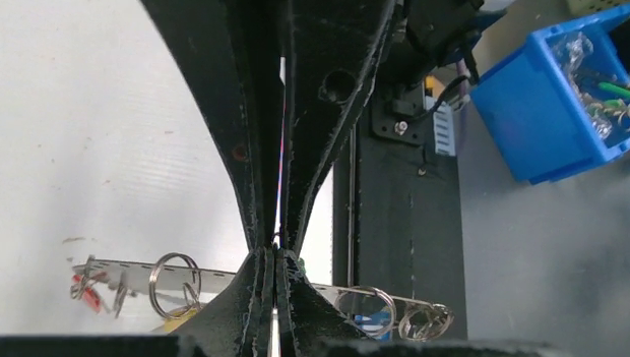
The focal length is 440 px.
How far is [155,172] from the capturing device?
387 mm

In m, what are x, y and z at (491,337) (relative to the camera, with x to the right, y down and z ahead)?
(0.188, 0.170, 0.475)

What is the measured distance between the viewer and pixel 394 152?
501mm

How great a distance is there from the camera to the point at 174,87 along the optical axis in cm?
42.2

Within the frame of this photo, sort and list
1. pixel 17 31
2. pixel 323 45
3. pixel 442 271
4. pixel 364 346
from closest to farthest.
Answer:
1. pixel 364 346
2. pixel 323 45
3. pixel 17 31
4. pixel 442 271

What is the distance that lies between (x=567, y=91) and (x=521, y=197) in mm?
145

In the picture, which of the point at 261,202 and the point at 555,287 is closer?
the point at 261,202

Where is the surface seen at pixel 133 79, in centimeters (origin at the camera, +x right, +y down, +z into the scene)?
(-17.1, -9.3, 40.8)

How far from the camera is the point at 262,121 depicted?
0.123 meters

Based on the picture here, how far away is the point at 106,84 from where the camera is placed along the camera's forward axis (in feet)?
1.299

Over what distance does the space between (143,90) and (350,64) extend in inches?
13.89

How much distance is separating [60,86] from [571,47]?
1.682ft

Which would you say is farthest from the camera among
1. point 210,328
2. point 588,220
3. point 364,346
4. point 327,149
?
point 588,220

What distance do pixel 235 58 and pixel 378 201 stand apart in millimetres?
380

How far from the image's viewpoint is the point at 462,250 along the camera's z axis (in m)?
0.497

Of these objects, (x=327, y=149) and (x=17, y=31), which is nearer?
(x=327, y=149)

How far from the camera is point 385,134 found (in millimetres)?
496

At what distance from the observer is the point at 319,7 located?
0.092 m

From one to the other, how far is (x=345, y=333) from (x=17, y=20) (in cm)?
44.3

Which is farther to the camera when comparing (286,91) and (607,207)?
(607,207)

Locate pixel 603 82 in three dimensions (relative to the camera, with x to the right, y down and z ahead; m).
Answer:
(0.366, -0.121, 0.597)

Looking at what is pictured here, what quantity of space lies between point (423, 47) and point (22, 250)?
411mm

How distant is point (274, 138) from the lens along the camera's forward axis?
127 mm
